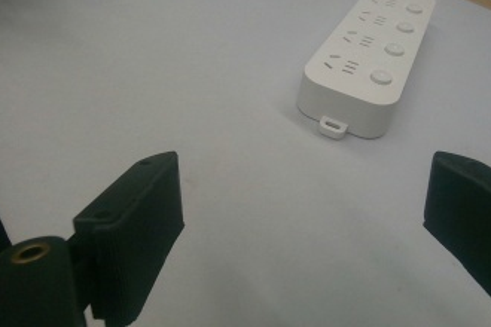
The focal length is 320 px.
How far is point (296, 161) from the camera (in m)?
0.21
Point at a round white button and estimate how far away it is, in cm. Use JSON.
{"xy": [380, 76], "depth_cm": 21.9}
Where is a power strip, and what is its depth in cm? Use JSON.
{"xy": [359, 67], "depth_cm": 22.7}
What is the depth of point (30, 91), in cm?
22.9
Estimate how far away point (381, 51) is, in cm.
24.5
